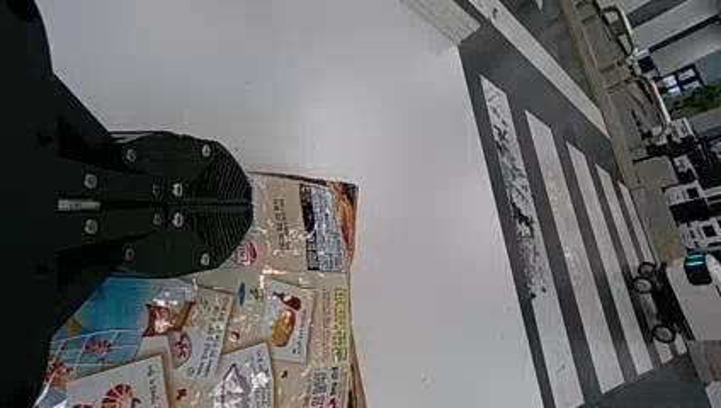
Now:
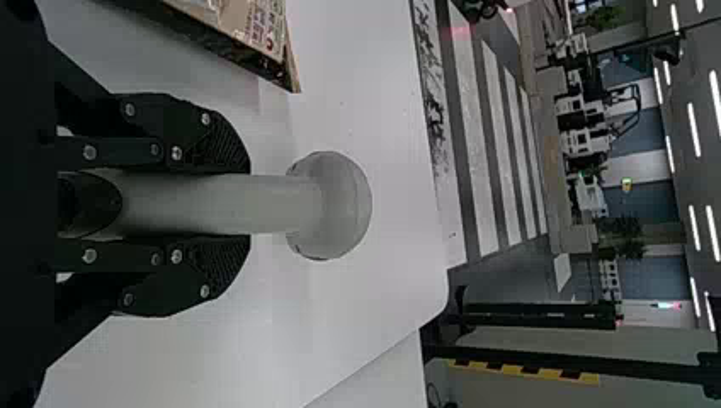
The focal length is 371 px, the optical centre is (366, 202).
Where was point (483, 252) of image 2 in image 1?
[605, 388]
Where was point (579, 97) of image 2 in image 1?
[694, 184]
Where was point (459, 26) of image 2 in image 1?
[541, 134]
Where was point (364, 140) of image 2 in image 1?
out of view
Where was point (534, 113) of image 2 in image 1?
[640, 207]
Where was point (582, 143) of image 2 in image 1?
[711, 236]
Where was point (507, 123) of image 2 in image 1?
[609, 223]
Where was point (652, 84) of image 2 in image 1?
out of view
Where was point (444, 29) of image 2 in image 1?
[526, 141]
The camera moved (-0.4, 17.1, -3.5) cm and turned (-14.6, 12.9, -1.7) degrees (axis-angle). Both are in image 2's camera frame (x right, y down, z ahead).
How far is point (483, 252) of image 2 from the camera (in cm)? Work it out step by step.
Same point in image 1: (605, 388)
Lens distortion: small
Corrected for the turn = (605, 388) rotated by (14.6, -12.9, 1.7) degrees = (483, 273)
Disparity in y = 273 - 252 = 21 px
Pixels from centre = 273 - 202 = 71 px
Depth = (focal length * move down - pixels from centre * move ahead) / disparity = (371 * 17.1 - 71 * (-3.5)) / 21 = (6344.1 - (-248.5)) / 21 = 6592.6 / 21 = 313.9 cm
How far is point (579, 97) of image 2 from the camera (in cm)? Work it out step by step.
Same point in image 1: (694, 184)
Lens distortion: small
Corrected for the turn = (694, 184) rotated by (14.6, -12.9, 1.7) degrees = (579, 104)
Disparity in y = 104 - 97 = 7 px, too small to triangulate
Depth by eye ≈ 788.9 cm
